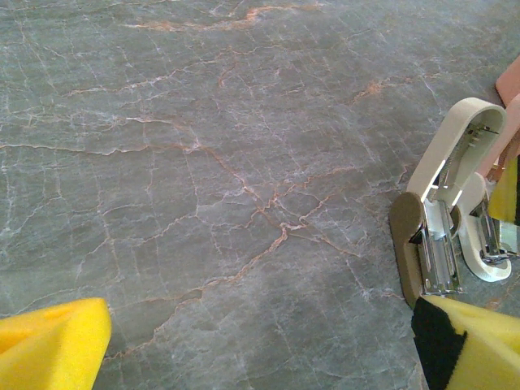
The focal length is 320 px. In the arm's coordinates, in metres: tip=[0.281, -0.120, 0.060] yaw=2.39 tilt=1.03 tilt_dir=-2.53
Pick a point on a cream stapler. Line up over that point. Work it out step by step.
Cream stapler: pixel (459, 146)
Going straight down, the gripper lands at: (223, 336)
Error right in the image ~ 0.108 m
Error up in the image ~ 0.087 m
Image right, in the arm's axes = (cos(yaw), sin(yaw)) = (cos(2.39), sin(2.39)) = (-0.731, 0.683)
Image up, in the arm's axes = (-sin(yaw), cos(yaw)) = (-0.683, -0.731)
Move = error right * image right + error up * image up = 0.108 * (-0.731, 0.683) + 0.087 * (-0.683, -0.731) = (-0.138, 0.010) m
New position = tip + move = (0.281, -0.120) + (-0.138, 0.010) = (0.143, -0.110) m
Length of the move = sqrt((-0.138)**2 + 0.010**2) = 0.138 m
Lined up already (within 0.02 m)? 0.138 >= 0.02, so no
